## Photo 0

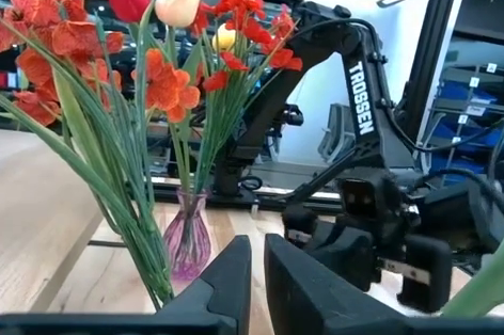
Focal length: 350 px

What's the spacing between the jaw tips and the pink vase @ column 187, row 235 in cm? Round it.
32 centimetres.
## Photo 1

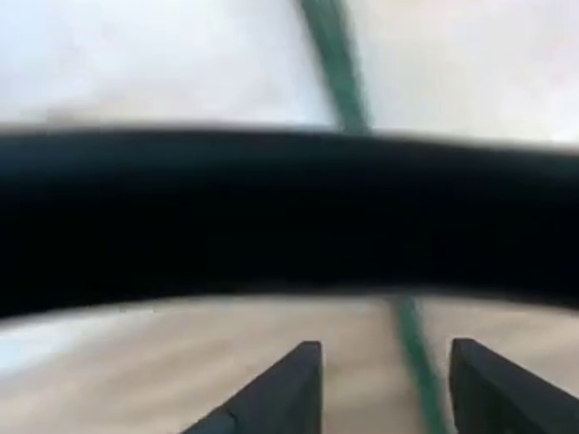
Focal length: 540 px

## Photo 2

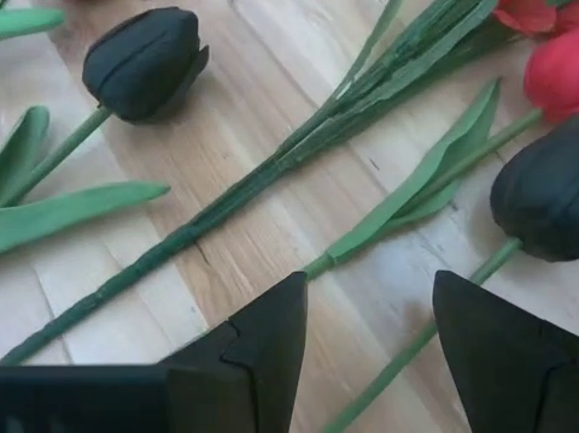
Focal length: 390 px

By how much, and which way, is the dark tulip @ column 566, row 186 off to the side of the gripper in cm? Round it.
About 5 centimetres to the right.
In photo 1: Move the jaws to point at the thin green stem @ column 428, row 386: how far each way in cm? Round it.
Move the gripper 1 centimetre to the right and 1 centimetre down.
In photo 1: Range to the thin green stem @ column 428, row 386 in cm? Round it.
12 centimetres, roughly.
